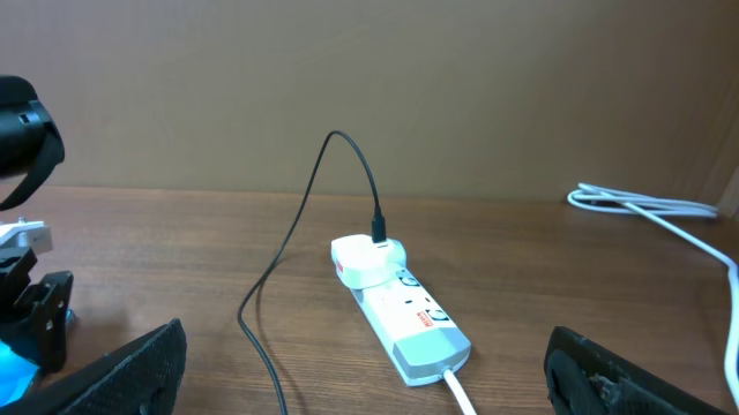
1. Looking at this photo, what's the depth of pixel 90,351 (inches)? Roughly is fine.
13
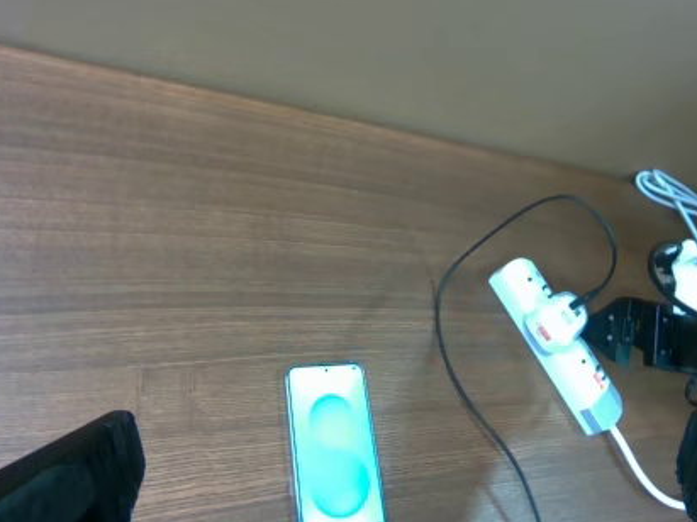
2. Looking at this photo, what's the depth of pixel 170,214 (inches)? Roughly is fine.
19
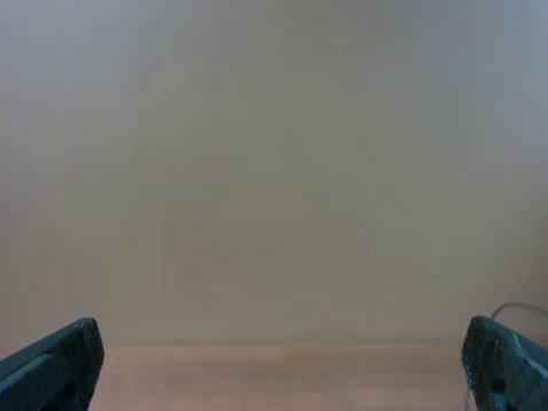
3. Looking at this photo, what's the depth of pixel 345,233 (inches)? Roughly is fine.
26
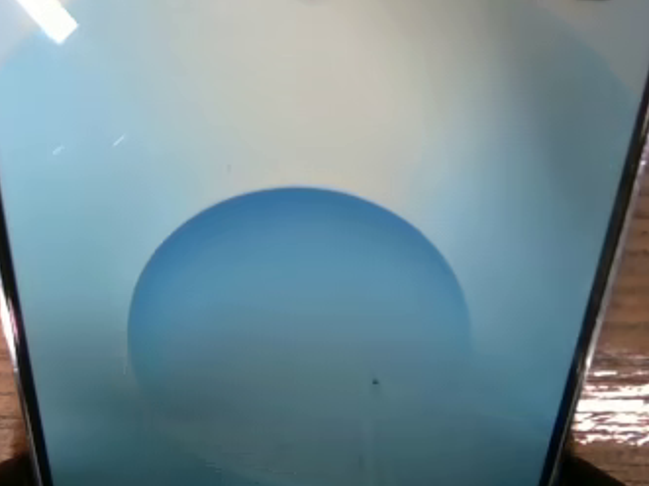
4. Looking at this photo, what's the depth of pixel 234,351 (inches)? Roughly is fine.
3
